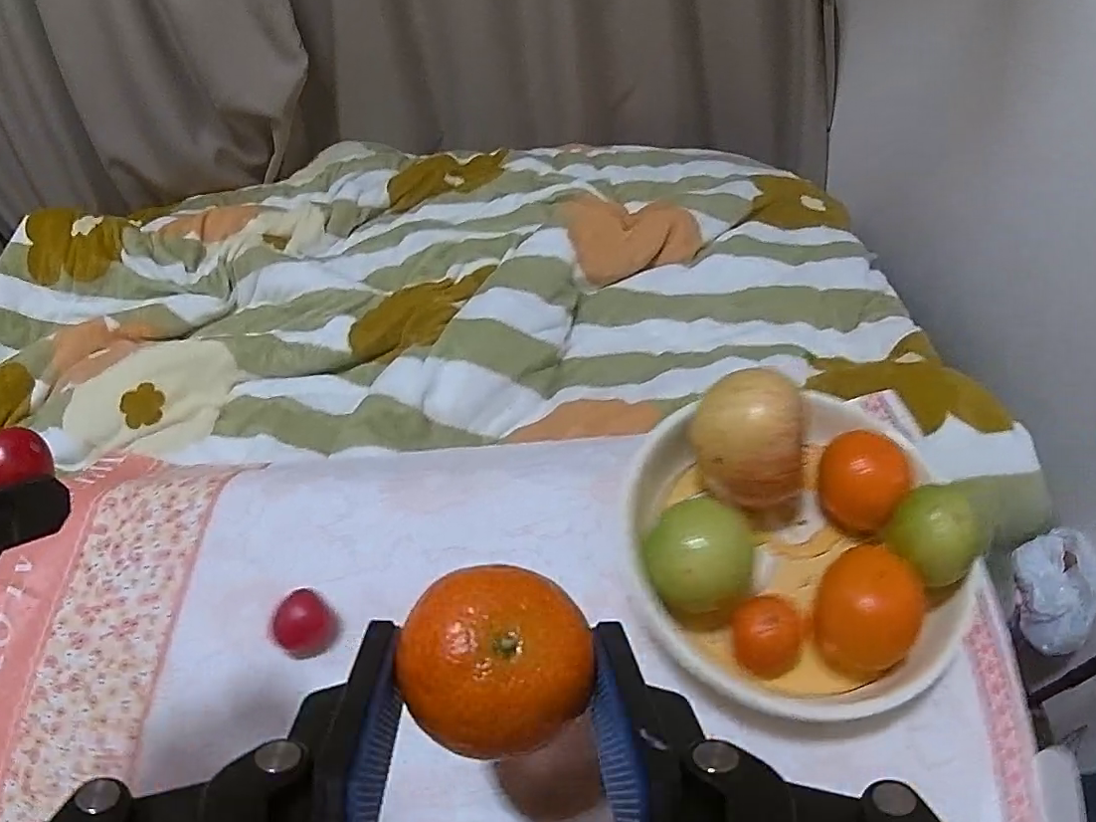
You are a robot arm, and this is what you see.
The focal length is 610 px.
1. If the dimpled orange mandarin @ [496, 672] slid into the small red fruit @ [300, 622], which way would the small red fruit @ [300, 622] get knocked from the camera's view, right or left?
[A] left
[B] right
A
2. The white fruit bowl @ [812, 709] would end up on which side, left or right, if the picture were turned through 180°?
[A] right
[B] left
B
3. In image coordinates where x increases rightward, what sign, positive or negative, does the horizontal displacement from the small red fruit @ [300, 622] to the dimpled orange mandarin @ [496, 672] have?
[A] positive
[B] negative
A
